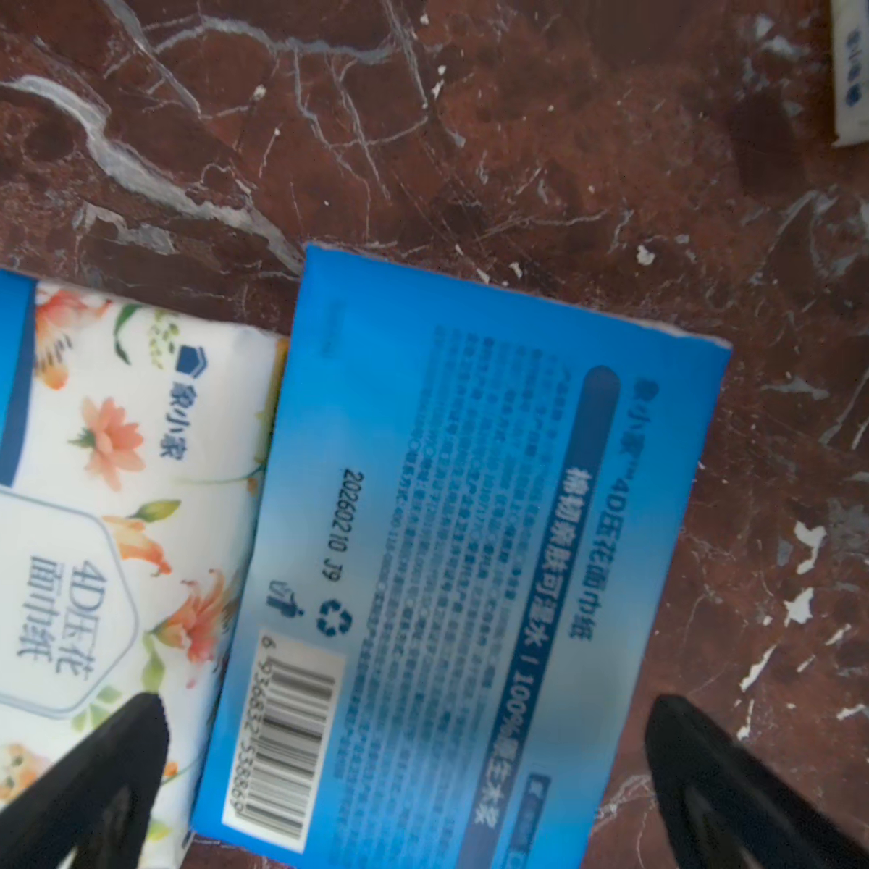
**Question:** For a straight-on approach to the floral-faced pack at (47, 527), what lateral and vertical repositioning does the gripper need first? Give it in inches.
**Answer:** 3.0 inches to the left, 1.0 inches up

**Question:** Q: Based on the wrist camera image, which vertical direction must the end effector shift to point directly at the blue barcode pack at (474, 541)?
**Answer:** up

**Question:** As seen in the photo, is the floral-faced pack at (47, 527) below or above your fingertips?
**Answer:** above

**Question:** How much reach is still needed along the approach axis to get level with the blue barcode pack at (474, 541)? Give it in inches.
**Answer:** roughly 0.7 inches

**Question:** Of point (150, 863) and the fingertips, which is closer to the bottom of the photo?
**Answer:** point (150, 863)

